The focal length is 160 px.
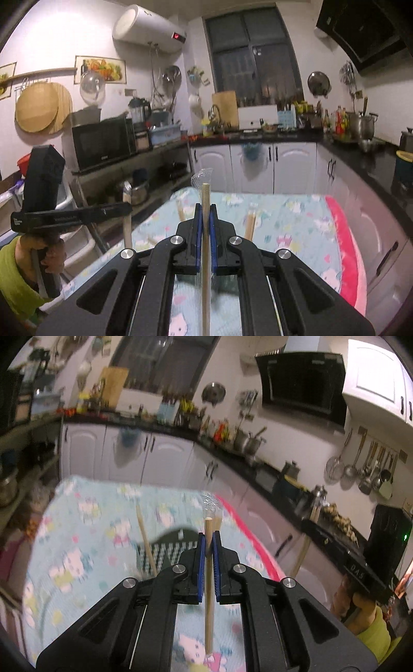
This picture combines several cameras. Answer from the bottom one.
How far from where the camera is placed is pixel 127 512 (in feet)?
1.627

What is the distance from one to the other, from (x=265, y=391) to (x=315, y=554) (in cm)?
146.5

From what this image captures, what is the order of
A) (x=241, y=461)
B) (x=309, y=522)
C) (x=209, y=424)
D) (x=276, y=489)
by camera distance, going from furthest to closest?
(x=209, y=424) > (x=241, y=461) > (x=276, y=489) > (x=309, y=522)

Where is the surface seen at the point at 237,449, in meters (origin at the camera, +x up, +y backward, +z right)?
(0.421, -1.251, 0.262)

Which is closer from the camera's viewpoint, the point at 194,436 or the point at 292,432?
the point at 292,432

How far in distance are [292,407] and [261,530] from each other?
107.6 centimetres

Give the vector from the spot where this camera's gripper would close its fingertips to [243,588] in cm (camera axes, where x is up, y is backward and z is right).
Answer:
(-0.7, 6.3, 1.8)

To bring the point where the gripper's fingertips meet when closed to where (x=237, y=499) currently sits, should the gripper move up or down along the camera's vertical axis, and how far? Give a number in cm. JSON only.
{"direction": "up", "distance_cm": 3.9}

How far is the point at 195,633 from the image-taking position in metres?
0.248

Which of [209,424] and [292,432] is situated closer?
[292,432]

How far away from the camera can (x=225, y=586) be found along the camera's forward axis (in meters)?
0.068

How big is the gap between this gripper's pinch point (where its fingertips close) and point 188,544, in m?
0.211

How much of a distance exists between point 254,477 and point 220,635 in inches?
29.73

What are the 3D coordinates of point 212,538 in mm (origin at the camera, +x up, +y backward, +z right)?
(-27, -113, 4)

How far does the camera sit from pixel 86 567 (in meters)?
0.271

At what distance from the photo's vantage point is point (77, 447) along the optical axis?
963 mm

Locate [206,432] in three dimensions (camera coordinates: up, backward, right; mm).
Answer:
(829, -1825, 0)

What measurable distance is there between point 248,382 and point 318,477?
60.46 inches

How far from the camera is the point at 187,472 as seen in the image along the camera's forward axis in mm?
1531

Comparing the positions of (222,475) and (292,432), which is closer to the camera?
(222,475)

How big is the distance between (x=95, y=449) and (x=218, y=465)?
1044 mm

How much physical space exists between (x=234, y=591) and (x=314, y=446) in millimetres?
1313

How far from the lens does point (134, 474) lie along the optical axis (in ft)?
4.505

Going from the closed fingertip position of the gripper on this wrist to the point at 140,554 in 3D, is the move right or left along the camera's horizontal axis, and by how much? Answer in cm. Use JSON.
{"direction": "left", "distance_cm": 13.2}

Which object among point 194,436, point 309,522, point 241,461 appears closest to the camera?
point 309,522

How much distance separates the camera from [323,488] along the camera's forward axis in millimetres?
743

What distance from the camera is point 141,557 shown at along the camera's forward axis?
0.291 metres
